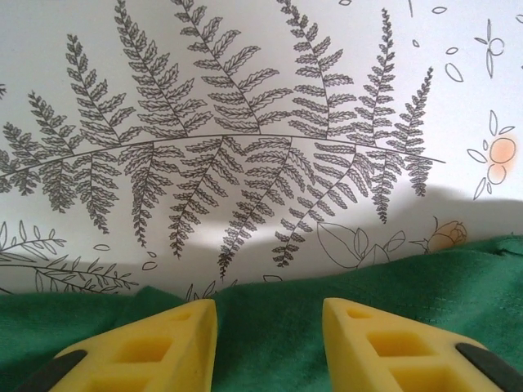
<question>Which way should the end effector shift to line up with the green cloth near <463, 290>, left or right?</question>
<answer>right</answer>
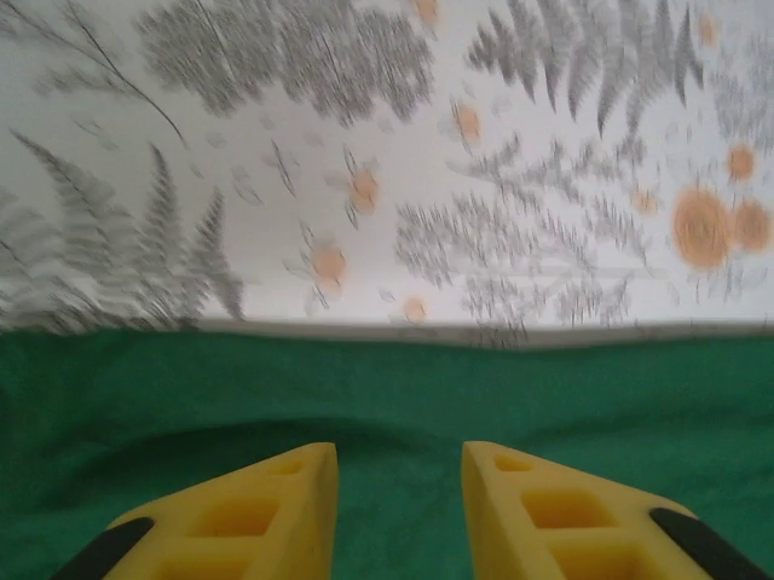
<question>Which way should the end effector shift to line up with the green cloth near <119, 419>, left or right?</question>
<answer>left</answer>
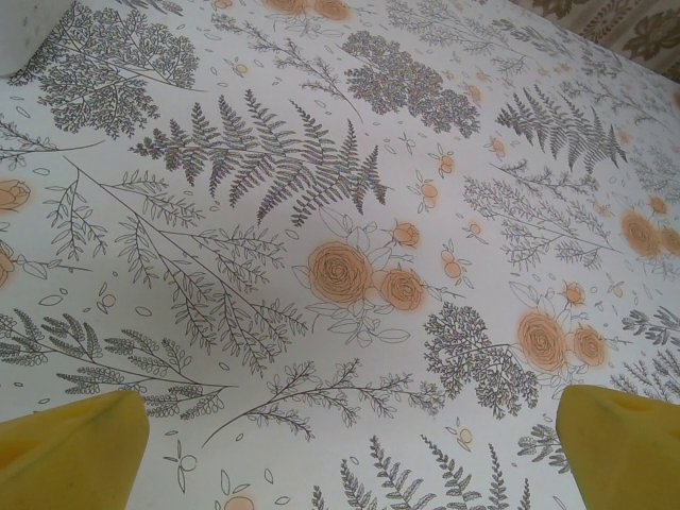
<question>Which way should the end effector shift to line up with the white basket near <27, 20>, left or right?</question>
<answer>left</answer>
